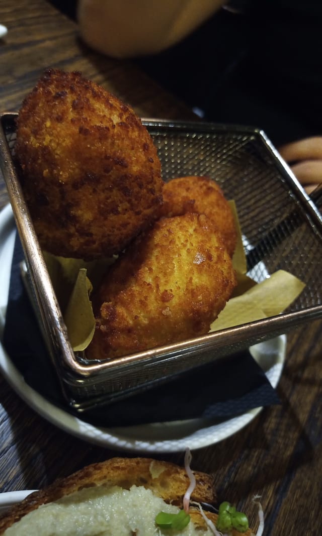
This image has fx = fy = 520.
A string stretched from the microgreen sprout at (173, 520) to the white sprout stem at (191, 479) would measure 2cm.
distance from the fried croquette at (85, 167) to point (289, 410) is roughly 15cm
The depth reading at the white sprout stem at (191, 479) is 20cm.
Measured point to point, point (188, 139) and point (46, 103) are 10cm apart.
